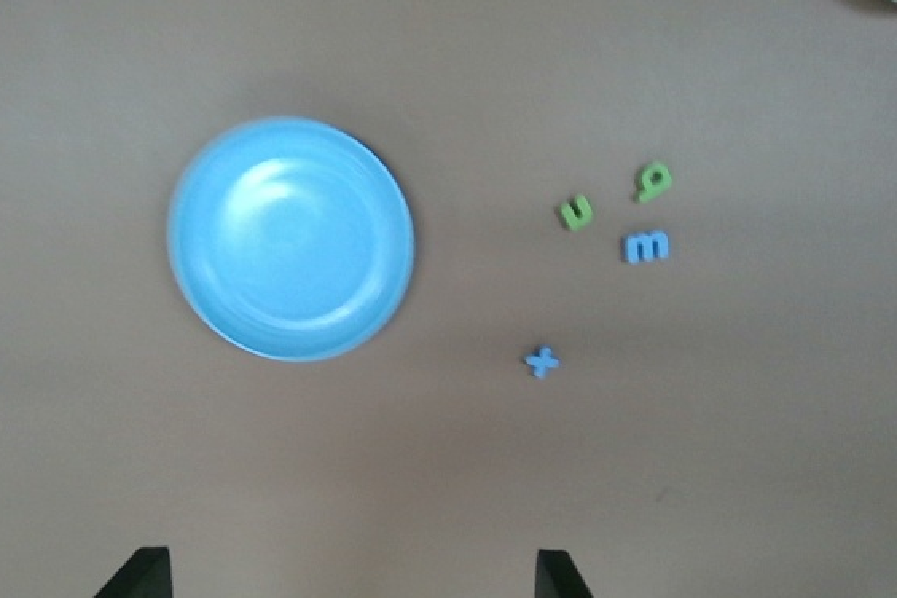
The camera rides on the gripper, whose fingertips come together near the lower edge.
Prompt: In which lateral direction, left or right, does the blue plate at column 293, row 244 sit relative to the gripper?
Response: Left

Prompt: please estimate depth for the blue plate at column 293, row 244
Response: 533 millimetres

